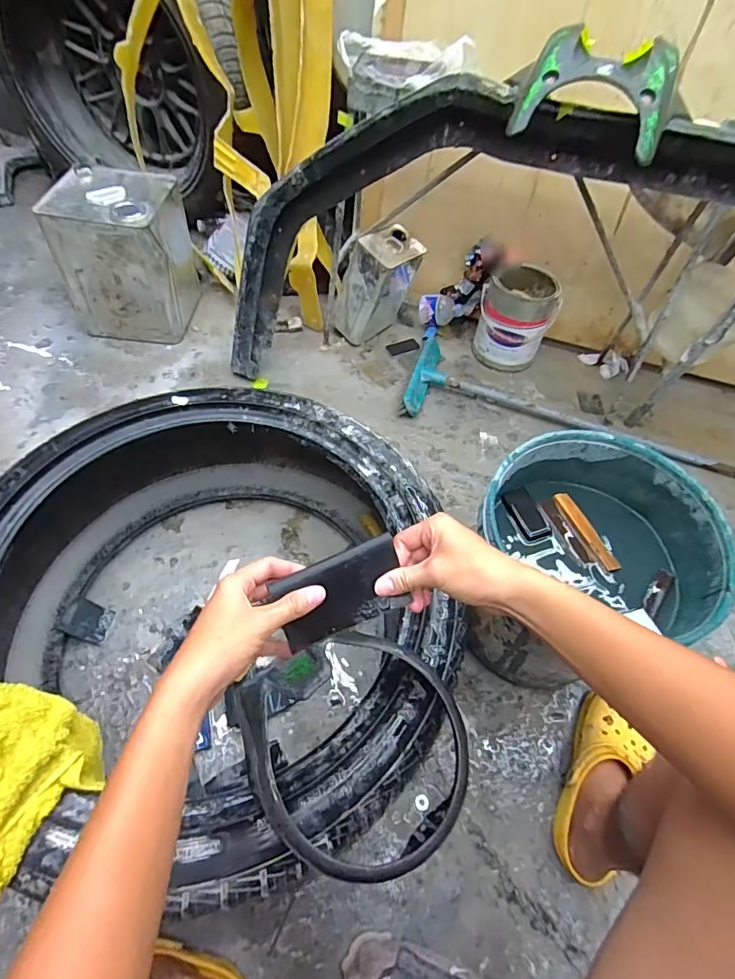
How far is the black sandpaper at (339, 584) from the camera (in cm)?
41.3
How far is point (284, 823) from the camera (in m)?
0.470
